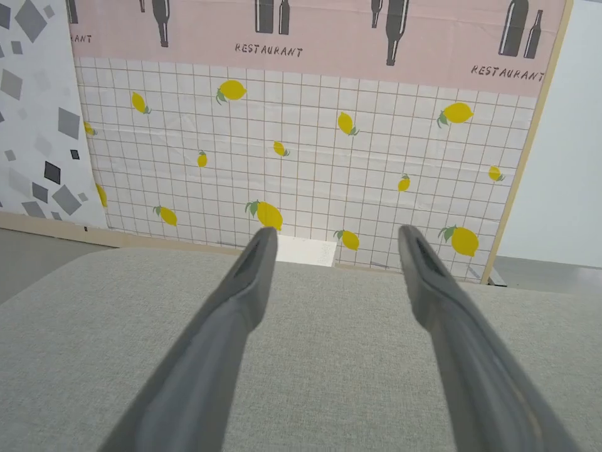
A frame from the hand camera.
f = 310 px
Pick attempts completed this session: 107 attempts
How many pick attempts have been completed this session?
107 attempts have been completed this session.
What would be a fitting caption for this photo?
A gripper's two fingers reach over a bare grey surface in front of a patterned backdrop.
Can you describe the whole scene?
Two dark, blurry gripper fingers extend over an empty-looking grey surface. Behind it stands a panel with yellow lemons on a white grid, topped by a pink band with dark bottle drawings and the word RESTAURANT. To the left is another white panel patterned with grey and black squares.
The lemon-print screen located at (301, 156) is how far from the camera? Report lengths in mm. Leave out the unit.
806
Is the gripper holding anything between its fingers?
No, there is nothing held between the fingers.
